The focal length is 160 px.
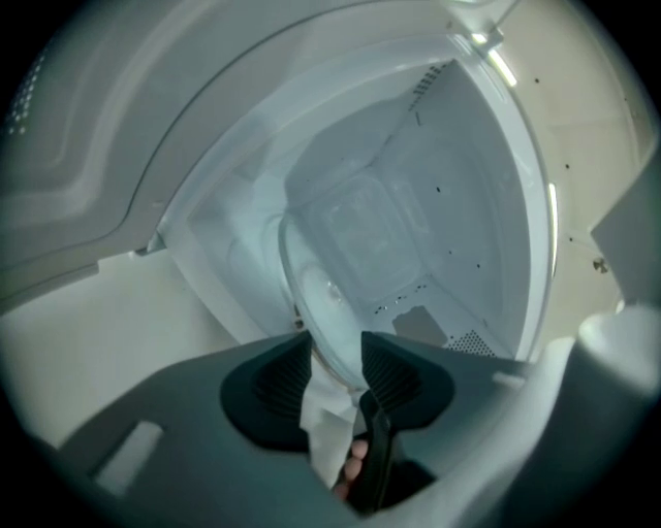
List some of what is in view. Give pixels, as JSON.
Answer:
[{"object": "plate", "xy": [332, 293]}]

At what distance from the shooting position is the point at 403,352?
0.061 m

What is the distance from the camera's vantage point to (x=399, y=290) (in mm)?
295

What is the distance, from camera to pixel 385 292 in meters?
0.297

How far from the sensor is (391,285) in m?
0.294

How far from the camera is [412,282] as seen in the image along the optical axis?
11.47 inches
